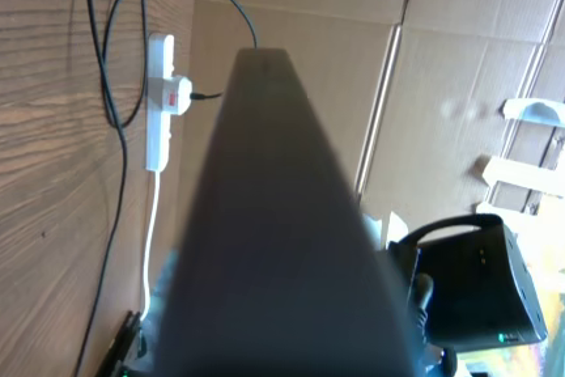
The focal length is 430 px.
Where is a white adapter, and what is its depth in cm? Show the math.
Pixel: (169, 88)
Edges: (148, 103), (188, 103)
Span in pixels = 188 - 148 = 40 px
True span ≈ 5.9 cm
Depth = focal length × true span / span in pixels = 430 × 5.9 / 40 = 63.4 cm
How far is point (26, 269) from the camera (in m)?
0.33
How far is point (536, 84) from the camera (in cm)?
91.0
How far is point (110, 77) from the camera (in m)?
0.46
